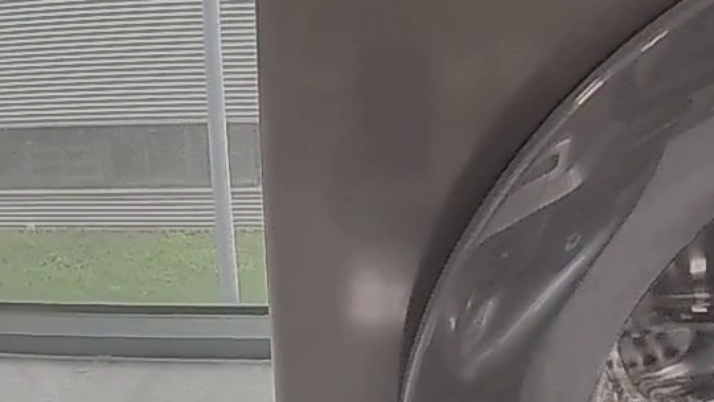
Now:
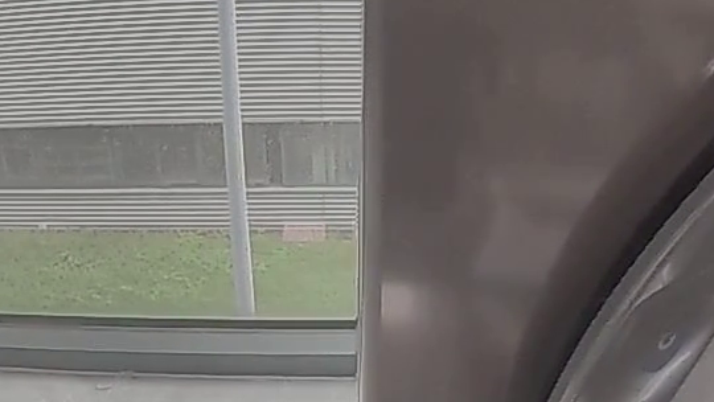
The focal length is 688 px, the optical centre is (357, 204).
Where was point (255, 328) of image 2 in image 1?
[230, 316]
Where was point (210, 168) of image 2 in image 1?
[197, 168]
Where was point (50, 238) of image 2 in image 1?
[33, 229]
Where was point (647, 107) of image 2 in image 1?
[504, 88]
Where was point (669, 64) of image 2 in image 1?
[522, 50]
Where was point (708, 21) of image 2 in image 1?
[556, 11]
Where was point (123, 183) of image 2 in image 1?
[102, 175]
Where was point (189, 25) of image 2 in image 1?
[164, 23]
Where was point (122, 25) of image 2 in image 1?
[100, 24]
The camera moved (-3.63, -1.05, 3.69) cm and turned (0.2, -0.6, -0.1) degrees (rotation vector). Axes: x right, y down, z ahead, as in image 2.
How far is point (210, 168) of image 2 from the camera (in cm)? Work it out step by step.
Match in image 1: (197, 168)
Lens distortion: small
Corrected for the turn = (197, 168) rotated by (-0.2, 0.6, 0.1) degrees = (205, 170)
Parallax in x = 205 - 210 = -5 px, too small to triangulate
Depth by eye ≈ 101.5 cm
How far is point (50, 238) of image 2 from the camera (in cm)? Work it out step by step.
Match in image 1: (33, 229)
Lens distortion: too large to triangulate
Depth by eye ≈ 106.5 cm
